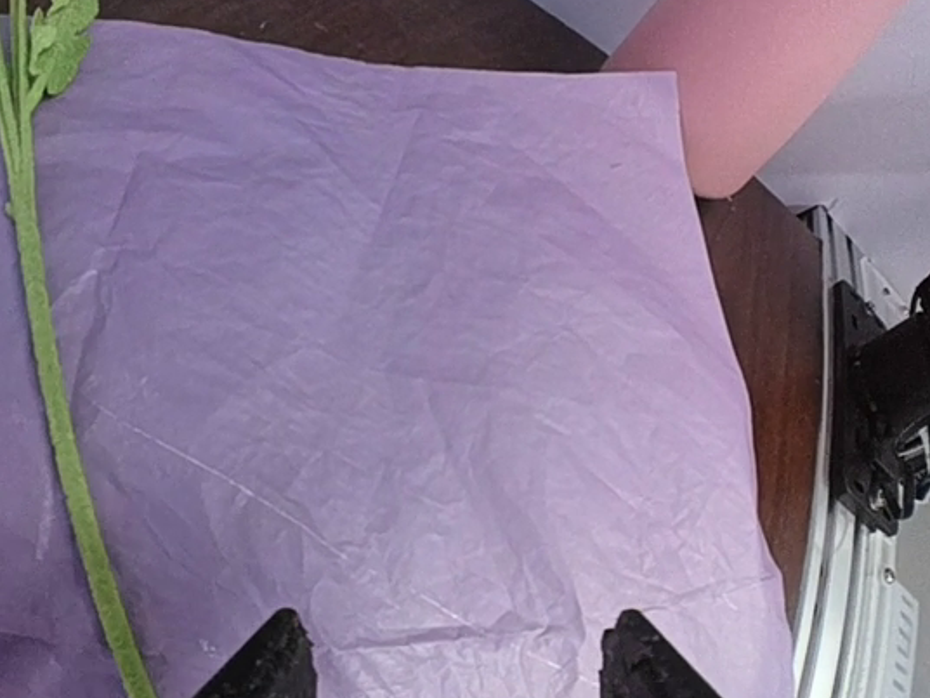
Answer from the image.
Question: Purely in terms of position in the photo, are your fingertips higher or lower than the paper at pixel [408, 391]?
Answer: lower

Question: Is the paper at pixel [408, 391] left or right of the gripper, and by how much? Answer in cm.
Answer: left 1.7 cm

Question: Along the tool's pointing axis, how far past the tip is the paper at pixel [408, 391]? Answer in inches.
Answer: approx. 4.2 in

